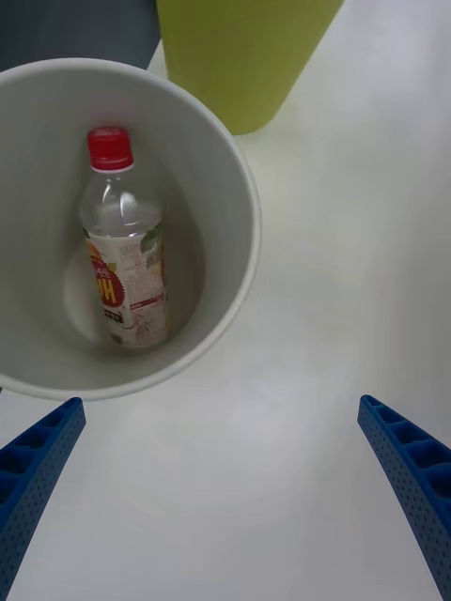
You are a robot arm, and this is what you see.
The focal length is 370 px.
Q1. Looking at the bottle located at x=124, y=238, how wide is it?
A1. approx. 6.3 cm

